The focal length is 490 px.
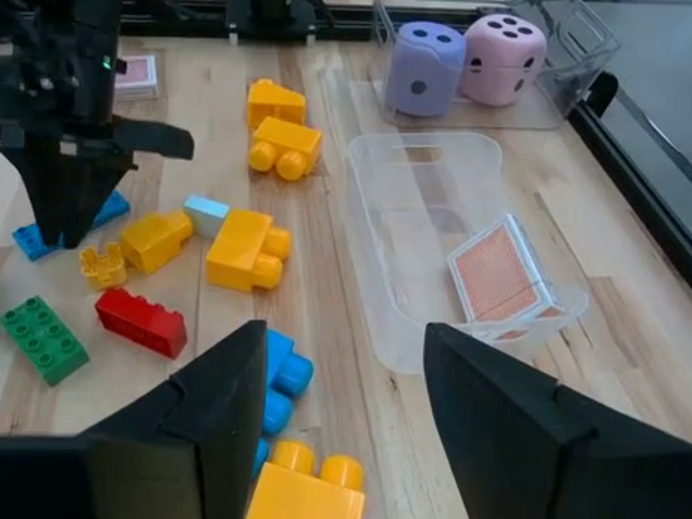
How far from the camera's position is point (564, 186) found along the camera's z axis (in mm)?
556

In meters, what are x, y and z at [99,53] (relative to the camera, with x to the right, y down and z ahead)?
(-0.165, -0.138, 0.311)

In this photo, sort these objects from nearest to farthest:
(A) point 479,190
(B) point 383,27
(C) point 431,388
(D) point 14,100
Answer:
1. (C) point 431,388
2. (D) point 14,100
3. (A) point 479,190
4. (B) point 383,27

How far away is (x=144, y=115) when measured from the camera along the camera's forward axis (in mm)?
533

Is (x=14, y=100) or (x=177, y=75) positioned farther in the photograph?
(x=177, y=75)

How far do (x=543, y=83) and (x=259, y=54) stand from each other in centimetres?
36.6

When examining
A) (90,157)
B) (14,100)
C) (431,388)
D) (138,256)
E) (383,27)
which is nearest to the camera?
(431,388)

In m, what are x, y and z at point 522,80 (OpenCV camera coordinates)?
(0.212, -0.218, 0.609)

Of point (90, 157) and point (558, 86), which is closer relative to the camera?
point (90, 157)

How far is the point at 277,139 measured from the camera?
48.9 centimetres

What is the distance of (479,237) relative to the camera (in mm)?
423

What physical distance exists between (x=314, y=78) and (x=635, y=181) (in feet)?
1.283

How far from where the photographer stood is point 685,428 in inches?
15.21

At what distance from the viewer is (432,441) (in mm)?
347

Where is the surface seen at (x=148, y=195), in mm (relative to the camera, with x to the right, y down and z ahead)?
(-192, -62, 456)

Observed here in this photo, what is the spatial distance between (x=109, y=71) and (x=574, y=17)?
1.814 feet

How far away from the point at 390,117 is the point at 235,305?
12.75 inches

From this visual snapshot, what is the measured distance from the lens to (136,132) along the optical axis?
1.035ft

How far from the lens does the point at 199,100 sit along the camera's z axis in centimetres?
56.6

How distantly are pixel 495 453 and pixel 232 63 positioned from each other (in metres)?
0.643

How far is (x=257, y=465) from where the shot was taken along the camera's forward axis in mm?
297

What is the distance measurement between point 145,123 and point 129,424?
29.9cm

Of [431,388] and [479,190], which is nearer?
[431,388]
